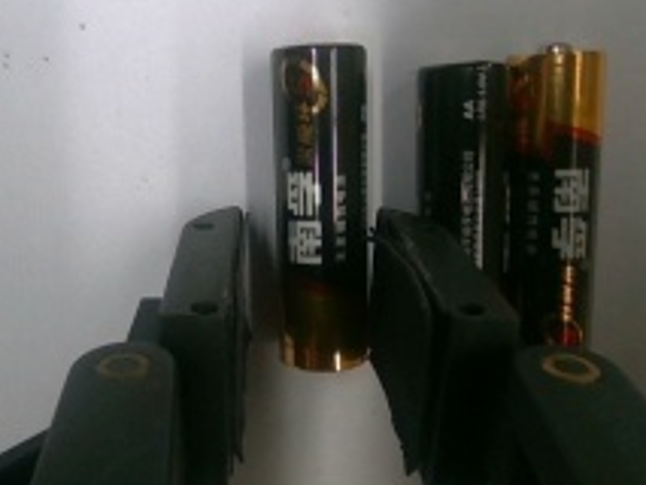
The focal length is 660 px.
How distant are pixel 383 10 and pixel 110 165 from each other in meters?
0.050

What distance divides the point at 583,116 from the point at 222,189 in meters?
0.056

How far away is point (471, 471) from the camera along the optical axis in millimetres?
78

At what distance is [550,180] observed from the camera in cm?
10.2

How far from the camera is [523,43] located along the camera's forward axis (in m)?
0.111

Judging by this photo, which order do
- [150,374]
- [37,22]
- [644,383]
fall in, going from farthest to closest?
[644,383], [37,22], [150,374]

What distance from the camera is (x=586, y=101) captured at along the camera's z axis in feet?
0.330

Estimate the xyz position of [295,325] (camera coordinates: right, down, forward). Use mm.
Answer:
(-4, 11, 90)

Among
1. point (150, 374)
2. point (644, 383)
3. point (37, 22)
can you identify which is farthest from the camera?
point (644, 383)

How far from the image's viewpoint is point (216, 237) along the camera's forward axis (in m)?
0.085

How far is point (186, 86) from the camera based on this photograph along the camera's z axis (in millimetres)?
104

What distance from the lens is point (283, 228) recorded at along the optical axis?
8.8 cm

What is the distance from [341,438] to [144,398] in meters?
0.064

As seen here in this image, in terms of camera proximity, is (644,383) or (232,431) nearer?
(232,431)

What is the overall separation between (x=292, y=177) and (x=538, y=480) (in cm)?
4.5

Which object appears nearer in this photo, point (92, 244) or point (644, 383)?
point (92, 244)

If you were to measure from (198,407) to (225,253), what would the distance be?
2.0 cm

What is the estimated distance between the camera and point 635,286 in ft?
0.401

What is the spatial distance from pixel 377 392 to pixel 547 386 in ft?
0.176

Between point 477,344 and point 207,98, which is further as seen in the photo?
point 207,98

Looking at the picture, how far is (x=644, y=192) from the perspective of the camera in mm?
119

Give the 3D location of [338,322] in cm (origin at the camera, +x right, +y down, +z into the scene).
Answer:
(0.2, 1.1, 9.0)

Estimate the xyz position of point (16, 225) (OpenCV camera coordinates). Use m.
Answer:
(-0.050, -0.003, 0.104)
